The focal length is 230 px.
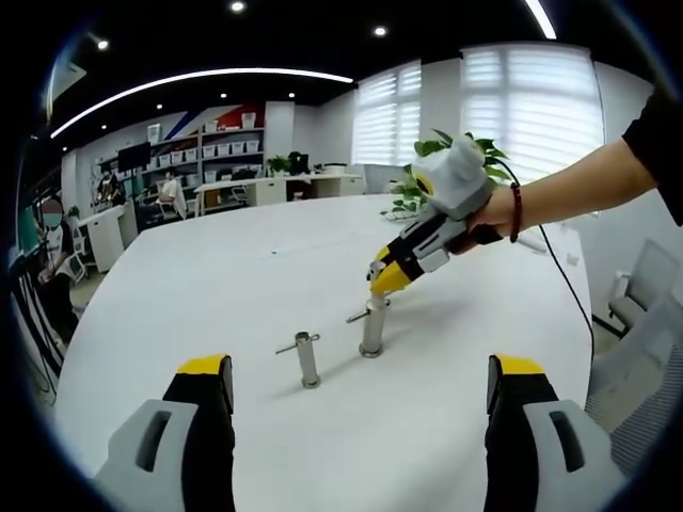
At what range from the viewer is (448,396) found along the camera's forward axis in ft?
0.572

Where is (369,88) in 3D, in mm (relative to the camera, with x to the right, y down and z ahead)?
(280, -3296, 3414)

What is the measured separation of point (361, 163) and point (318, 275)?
13.430ft

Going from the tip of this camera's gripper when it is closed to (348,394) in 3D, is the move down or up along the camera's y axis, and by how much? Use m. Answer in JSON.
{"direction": "down", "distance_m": 0.065}

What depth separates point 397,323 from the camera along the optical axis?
279 mm

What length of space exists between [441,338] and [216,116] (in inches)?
225.08

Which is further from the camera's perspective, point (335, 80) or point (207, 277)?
point (335, 80)

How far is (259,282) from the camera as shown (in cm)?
35.8

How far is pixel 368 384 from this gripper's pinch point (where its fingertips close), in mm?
99

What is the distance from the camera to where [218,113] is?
360.4cm

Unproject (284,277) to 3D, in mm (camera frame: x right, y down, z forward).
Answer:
(-121, 31, 375)

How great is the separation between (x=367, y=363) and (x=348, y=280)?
178 mm

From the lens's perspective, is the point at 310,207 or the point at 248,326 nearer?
the point at 248,326

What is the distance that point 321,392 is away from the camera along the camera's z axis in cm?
18.2

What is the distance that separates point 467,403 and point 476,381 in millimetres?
32

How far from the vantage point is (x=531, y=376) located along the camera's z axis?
2.51 inches

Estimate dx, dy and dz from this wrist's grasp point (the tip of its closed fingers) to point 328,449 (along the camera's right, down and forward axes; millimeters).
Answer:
(-24, 89, 13)

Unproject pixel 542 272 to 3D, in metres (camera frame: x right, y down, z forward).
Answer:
(0.483, 0.033, 0.434)

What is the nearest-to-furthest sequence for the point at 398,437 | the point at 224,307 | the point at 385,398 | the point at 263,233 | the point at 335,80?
the point at 398,437, the point at 385,398, the point at 224,307, the point at 263,233, the point at 335,80

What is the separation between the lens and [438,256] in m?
0.225

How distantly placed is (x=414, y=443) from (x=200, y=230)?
2.569 feet

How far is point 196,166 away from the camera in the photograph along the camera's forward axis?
360.4 cm

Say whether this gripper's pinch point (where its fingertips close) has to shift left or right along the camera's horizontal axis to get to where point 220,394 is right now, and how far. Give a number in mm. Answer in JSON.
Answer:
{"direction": "left", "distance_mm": 57}

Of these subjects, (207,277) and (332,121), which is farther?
(332,121)

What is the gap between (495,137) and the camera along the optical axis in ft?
6.081

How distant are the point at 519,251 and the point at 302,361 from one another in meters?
0.693

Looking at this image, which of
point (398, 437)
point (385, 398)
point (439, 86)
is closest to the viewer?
point (398, 437)
